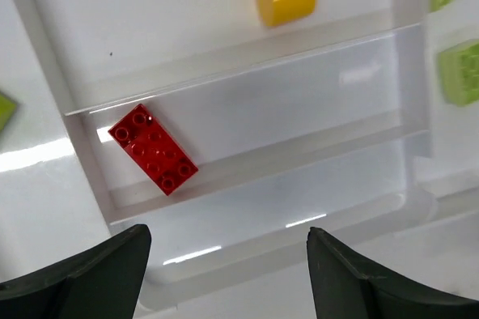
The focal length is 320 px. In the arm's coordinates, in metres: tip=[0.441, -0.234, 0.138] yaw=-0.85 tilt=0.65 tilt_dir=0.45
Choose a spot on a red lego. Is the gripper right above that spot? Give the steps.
Red lego: pixel (138, 133)
Spot straight below the gripper: (201, 180)
Gap right in the picture ≈ -0.046 m
Gap up in the picture ≈ 0.040 m
Picture right, in the arm's axes = (cos(yaw), sin(yaw)) = (cos(-0.85), sin(-0.85)) = (0.660, -0.751)
Picture up, in the arm's axes = (-sin(yaw), cos(yaw)) = (0.751, 0.660)
Move = gap right × picture right + gap up × picture up = -0.046 × (0.660, -0.751) + 0.040 × (0.751, 0.660) = (0.000, 0.061) m
Goal = tip + move = (0.441, -0.234) + (0.000, 0.061) = (0.441, -0.173) m
Length of the move = √(0.000² + 0.061²) = 0.061 m
Lined up (within 0.02 m)? 0.061 ≥ 0.02, so no
